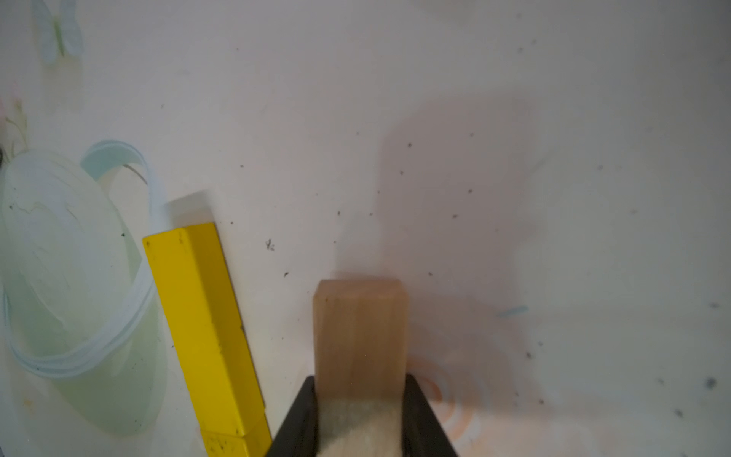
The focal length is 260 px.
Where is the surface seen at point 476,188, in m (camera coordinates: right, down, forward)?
(0.038, -0.015, 0.082)

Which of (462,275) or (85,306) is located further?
(85,306)

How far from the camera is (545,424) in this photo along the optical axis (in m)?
0.09

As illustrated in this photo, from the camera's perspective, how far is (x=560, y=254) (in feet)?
0.26

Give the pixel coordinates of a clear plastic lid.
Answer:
(71, 277)

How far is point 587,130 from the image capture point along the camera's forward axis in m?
0.07

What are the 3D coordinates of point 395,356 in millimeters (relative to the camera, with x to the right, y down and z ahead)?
(11, 33, 78)

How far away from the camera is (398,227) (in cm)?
9.3

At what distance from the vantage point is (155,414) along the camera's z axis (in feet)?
0.56

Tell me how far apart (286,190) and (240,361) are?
0.08 metres

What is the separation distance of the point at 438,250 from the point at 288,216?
0.199 ft

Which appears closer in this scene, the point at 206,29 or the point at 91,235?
the point at 206,29

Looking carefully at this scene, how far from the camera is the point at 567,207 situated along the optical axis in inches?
2.96

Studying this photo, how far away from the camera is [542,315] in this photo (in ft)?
0.27

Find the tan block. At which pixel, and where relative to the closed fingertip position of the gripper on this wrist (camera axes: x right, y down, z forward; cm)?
[359, 336], offset (0.0, -2.3, -1.7)

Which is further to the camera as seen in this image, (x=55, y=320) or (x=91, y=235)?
(x=55, y=320)

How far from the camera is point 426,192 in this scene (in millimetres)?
88

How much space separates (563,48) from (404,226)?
0.06m

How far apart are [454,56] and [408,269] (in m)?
0.07
